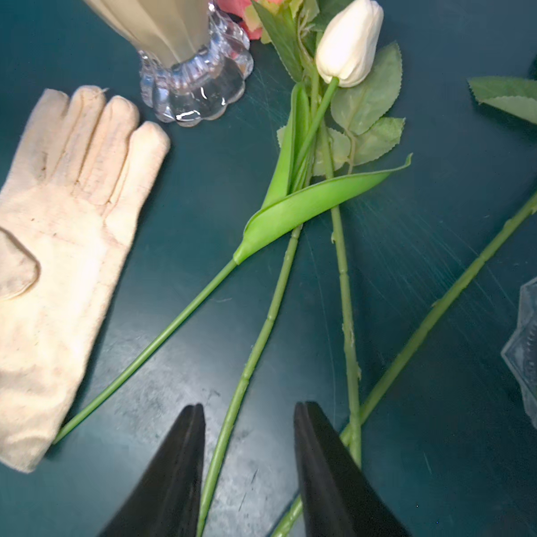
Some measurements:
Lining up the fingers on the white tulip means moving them 6.2 centimeters to the right and 11.4 centimeters up.
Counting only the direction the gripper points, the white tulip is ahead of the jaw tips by 15.1 centimeters.
